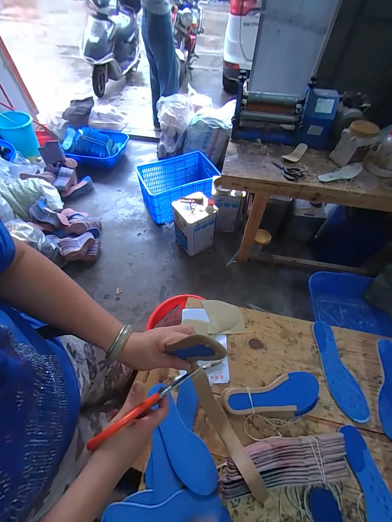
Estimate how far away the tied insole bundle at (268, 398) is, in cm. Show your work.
Endpoints: (222, 393), (318, 393)
Actual span ≈ 23.2 cm
Span in the image = 318 − 222 = 96 px
Focal length ≈ 220 px
Depth = focal length × actual span ÷ span in the image = 220 × 23.2 ÷ 96 = 53.2 cm
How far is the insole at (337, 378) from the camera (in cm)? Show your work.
Endpoints: (314, 322), (364, 423)
Actual span ≈ 29.6 cm
Span in the image = √((364 − 314)² + (423 − 322)²) = 113 px
Depth = focal length × actual span ÷ span in the image = 220 × 29.6 ÷ 113 = 57.6 cm
